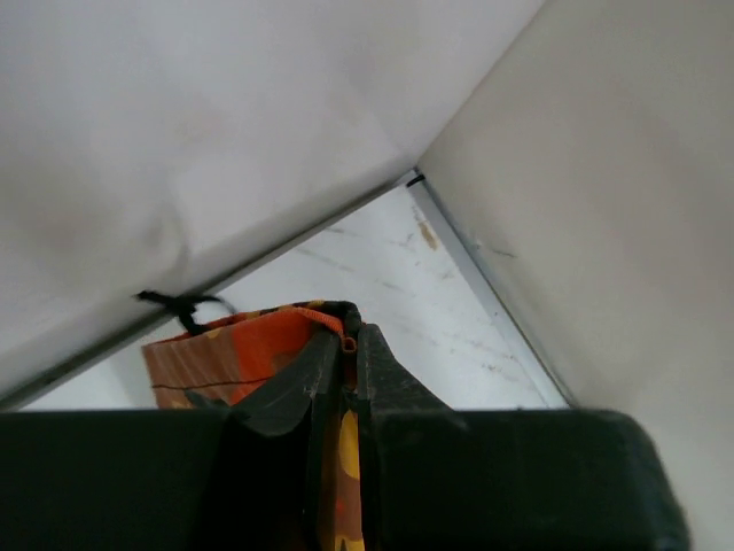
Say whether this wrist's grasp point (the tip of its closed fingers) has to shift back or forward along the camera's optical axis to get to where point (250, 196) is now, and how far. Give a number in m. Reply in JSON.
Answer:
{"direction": "forward", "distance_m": 0.119}

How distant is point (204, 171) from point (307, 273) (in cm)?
21.2

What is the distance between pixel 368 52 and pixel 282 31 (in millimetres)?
58

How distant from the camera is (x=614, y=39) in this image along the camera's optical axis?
9.93 inches

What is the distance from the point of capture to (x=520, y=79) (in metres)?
0.315

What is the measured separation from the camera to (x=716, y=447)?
36.1 cm

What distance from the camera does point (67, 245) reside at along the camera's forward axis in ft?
0.604

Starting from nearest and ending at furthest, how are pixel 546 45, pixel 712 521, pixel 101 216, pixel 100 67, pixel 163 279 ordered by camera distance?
1. pixel 100 67
2. pixel 101 216
3. pixel 546 45
4. pixel 163 279
5. pixel 712 521

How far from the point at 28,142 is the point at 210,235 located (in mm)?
171

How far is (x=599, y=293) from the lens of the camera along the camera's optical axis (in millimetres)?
370

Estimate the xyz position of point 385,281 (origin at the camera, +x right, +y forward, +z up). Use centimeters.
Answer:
(1.5, 42.9, 0.0)

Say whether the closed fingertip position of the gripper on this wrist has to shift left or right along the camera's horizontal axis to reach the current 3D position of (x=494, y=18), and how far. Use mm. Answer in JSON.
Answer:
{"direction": "right", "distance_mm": 74}

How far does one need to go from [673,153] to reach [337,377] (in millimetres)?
261

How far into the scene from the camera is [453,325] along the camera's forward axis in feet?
1.455

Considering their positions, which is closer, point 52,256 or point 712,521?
point 52,256

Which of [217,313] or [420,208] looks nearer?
[217,313]

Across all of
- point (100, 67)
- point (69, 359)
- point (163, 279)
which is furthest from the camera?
point (69, 359)

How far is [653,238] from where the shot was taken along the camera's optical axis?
0.302m

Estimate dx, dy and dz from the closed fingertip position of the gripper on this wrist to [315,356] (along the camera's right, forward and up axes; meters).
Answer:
(-0.007, -0.041, -0.002)

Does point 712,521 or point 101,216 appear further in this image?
point 712,521

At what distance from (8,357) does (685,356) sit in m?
0.461

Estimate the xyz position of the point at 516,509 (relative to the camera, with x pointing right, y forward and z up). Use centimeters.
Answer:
(1.0, 2.9, -1.5)

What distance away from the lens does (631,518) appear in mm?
29

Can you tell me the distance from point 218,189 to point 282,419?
7.17 inches

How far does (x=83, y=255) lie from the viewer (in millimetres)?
201

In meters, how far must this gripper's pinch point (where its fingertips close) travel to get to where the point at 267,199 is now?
0.170

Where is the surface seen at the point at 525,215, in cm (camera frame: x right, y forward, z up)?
(13.5, 38.8, 5.8)
